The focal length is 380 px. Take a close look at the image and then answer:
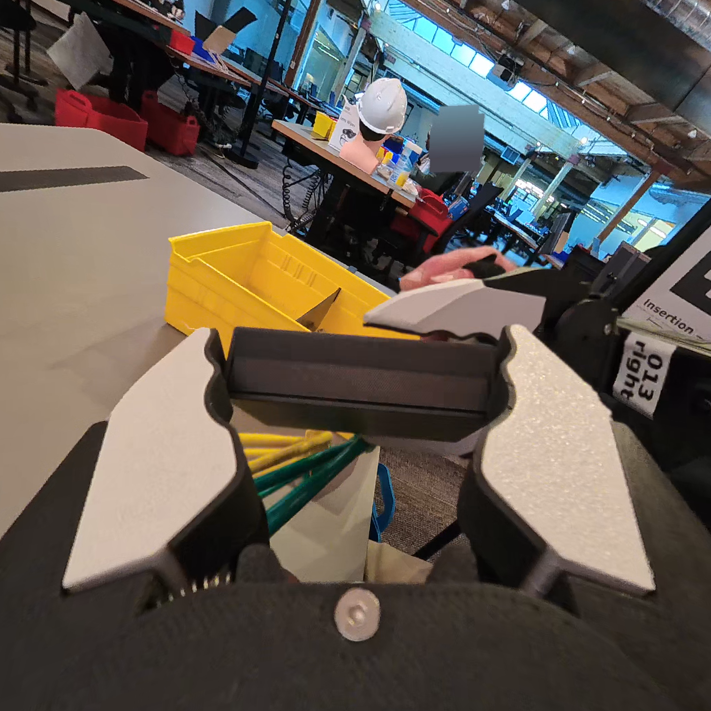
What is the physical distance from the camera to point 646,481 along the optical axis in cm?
7.0

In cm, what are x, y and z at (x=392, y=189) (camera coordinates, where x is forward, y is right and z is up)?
(178.3, 18.4, 79.5)

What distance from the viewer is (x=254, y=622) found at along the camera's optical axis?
0.160 ft

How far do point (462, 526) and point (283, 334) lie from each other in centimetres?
7.3

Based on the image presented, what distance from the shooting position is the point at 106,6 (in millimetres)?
2019

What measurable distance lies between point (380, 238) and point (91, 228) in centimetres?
201.4

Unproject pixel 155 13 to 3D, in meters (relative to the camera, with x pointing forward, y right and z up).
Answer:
(2.176, -1.146, 1.981)

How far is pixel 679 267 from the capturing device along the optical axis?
0.553 meters

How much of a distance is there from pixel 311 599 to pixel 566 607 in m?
0.037

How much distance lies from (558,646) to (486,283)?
0.145 meters

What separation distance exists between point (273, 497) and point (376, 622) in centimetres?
30.5

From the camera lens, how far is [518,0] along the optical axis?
137.12 inches

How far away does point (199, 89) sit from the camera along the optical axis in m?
3.675

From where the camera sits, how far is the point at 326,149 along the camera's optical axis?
1782 millimetres

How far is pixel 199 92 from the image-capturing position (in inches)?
152.64

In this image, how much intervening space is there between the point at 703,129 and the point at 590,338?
5565mm

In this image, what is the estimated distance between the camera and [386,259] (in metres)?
3.325

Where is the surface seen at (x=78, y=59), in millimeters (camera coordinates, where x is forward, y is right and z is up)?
(2804, -2043, 2201)
